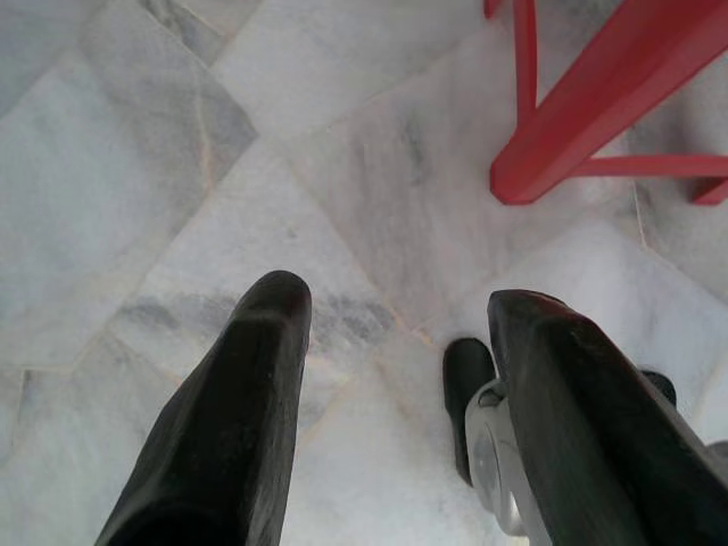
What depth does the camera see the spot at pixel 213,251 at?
Depth: 67.9 cm.
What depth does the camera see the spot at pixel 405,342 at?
Depth: 65.1 cm.
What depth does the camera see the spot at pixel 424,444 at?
Depth: 63.3 cm.
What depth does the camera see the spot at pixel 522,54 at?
Depth: 57.5 cm.
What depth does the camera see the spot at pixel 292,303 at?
Depth: 9.1 cm.
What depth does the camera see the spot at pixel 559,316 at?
Depth: 7.8 cm.
